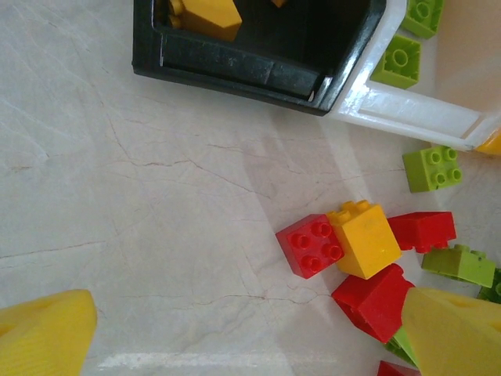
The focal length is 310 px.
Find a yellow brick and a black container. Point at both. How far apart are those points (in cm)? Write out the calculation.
Yellow brick: pixel (214, 19), depth ≈ 17.6 cm
Black container: pixel (293, 70), depth ≈ 17.8 cm
Offset across the image ≈ 5.4 cm
Depth offset = 17.8 - 17.6 = 0.2 cm
Straight-line distance = √(offset across the image² + depth offset²) = √(5.4² + 0.2²) = 5.4 cm
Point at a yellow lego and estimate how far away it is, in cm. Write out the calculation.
Pixel: (362, 230)
Opposite edges: (344, 203), (376, 273)
Span in pixels = √((376 - 344)² + (273 - 203)²) = 77 px
Real span ≈ 5.0 cm
Depth = focal length · real span / span in pixels = 310 · 5.0 / 77 = 20.1 cm
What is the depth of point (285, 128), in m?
0.219
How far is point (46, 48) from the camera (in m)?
0.183
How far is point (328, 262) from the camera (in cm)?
19.8
